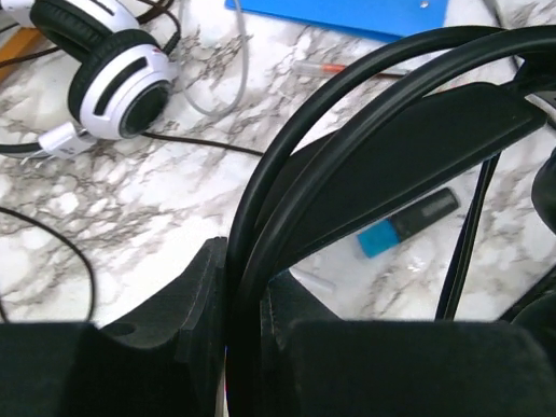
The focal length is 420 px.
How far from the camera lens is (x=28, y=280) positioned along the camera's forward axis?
407 millimetres

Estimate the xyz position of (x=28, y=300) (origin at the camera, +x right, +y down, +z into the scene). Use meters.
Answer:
(-0.245, 0.090, 0.405)

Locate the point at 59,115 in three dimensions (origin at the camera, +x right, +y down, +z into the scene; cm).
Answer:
(-22.7, -9.6, 42.7)

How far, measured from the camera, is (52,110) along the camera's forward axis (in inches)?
16.81

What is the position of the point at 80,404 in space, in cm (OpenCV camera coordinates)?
(-1.4, 1.4, 3.0)

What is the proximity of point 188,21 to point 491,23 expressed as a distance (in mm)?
326

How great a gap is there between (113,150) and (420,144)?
377 millimetres

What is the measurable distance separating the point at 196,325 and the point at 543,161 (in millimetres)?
466

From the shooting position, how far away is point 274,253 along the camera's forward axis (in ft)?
0.32

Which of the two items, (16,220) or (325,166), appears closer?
(325,166)

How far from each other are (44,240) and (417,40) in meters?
0.41

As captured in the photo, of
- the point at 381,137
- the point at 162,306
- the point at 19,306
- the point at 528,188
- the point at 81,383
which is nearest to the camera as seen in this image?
the point at 81,383

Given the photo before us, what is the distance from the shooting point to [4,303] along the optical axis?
403 millimetres

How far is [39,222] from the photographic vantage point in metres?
0.41

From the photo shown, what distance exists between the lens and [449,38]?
11.5 cm

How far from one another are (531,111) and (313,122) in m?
0.06

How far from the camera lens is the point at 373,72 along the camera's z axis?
115 mm

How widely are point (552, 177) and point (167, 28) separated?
1.310 feet

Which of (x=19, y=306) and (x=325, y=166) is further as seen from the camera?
(x=19, y=306)

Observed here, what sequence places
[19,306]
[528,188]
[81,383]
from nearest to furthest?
1. [81,383]
2. [19,306]
3. [528,188]

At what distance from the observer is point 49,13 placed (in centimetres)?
33.7

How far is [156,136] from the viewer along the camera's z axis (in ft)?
1.39

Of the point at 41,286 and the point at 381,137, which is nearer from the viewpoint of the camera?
the point at 381,137
